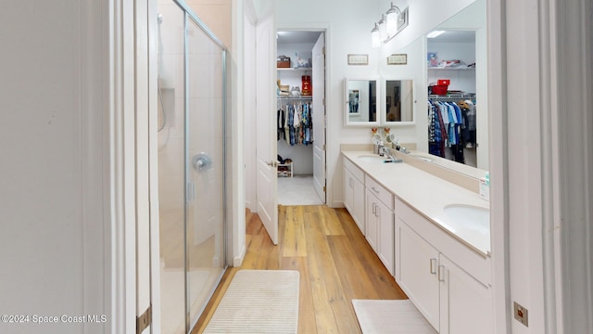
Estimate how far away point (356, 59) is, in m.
4.566
